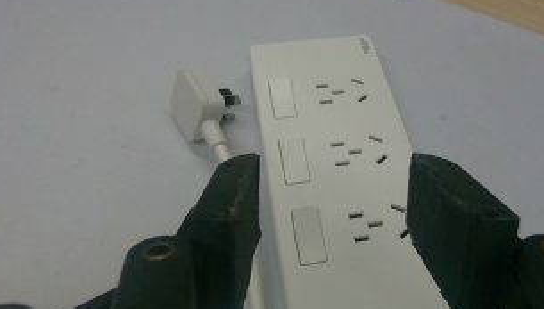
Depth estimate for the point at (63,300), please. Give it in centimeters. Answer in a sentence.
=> I'd say 20.6 cm.
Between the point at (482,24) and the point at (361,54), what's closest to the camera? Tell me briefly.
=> The point at (361,54), it seems.
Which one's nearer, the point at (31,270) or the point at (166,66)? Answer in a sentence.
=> That would be the point at (31,270).
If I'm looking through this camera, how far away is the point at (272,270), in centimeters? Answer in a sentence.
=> The point at (272,270) sits about 20.9 cm away.
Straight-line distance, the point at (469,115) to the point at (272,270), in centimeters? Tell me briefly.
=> Just about 17.6 cm.
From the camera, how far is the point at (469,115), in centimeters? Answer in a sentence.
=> Its depth is about 26.6 cm.
